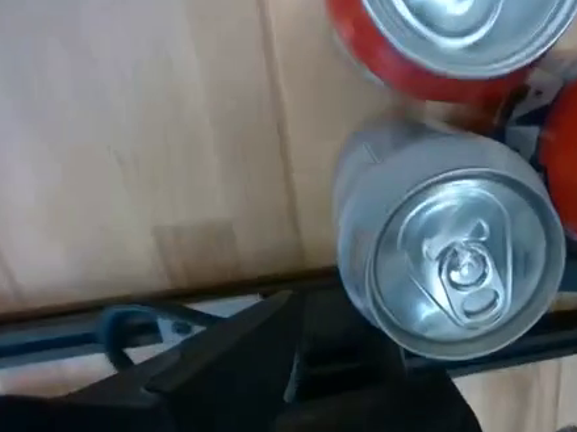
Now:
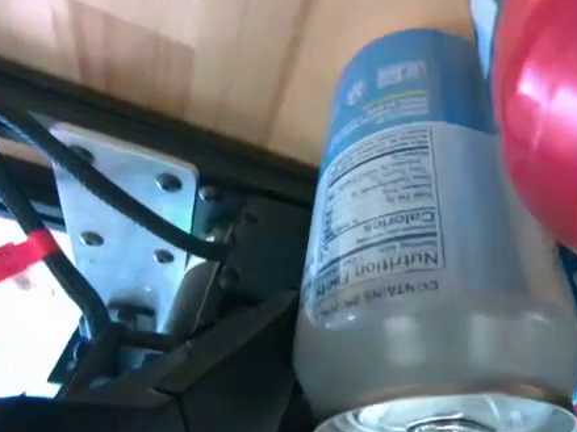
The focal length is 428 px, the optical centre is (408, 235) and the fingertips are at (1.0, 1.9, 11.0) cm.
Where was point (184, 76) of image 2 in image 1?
[231, 244]
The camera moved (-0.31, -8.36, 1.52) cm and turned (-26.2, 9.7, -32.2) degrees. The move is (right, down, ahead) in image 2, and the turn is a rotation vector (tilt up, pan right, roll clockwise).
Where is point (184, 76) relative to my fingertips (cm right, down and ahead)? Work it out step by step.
Same point in image 1: (231, 244)
Lens distortion: small
Corrected for the turn = (231, 244) rotated by (26.2, -9.7, 32.2) degrees = (195, -117)
Parallax in y = -117 - 76 = -193 px
Pixels from centre = -117 - 235 = -352 px
Depth = (focal length * move down - pixels from centre * move ahead) / parallax = (428 * (-8.36) - (-352) * 1.52) / (-193) = (-3578.08 - (-535.04)) / (-193) = -3043.04 / (-193) = 15.8 cm
Right of the camera = (x - centre x) * depth / focal length = (184 - 408) * 15.8 / 428 = -8.3 cm
Down from the camera = (y - centre y) * depth / focal length = (76 - 235) * 15.8 / 428 = -5.9 cm
Offset = (right, down, depth) - fingertips = (-8.3, -5.9, 15.8) - (1.0, 1.9, 11.0) = (-9.3, -7.8, 4.8) cm
Between the fingers? no
